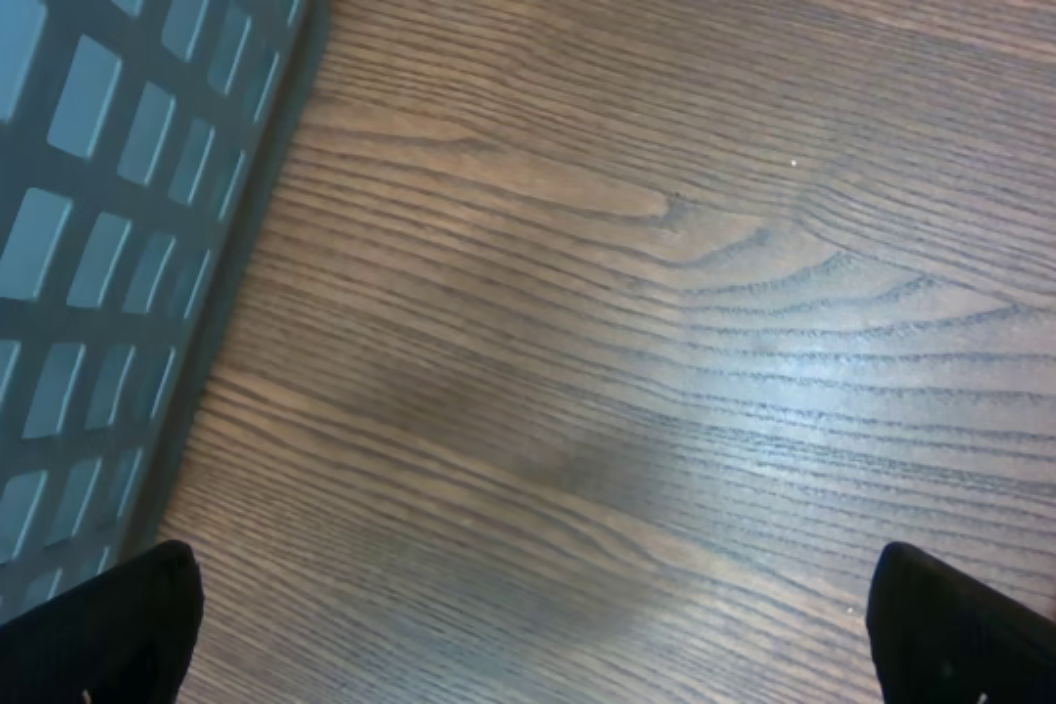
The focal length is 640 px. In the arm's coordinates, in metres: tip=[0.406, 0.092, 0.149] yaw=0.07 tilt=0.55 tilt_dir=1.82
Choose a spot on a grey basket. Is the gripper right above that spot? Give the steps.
Grey basket: at (98, 114)
Spot straight below the gripper: (565, 472)
Error right in the image: about -0.106 m
Error up in the image: about 0.094 m
Image right, in the arm's axes = (cos(yaw), sin(yaw)) = (cos(0.07), sin(0.07)) = (0.998, 0.070)
Image up, in the arm's axes = (-sin(yaw), cos(yaw)) = (-0.070, 0.998)
Move = error right * image right + error up * image up = -0.106 * (0.998, 0.070) + 0.094 * (-0.070, 0.998) = (-0.112, 0.086) m
Goal = tip + move = (0.406, 0.092) + (-0.112, 0.086) = (0.294, 0.178) m
Length of the move = sqrt((-0.112)^2 + 0.086^2) = 0.141 m
Lined up (within 0.02 m)? 0.141 >= 0.02, so no
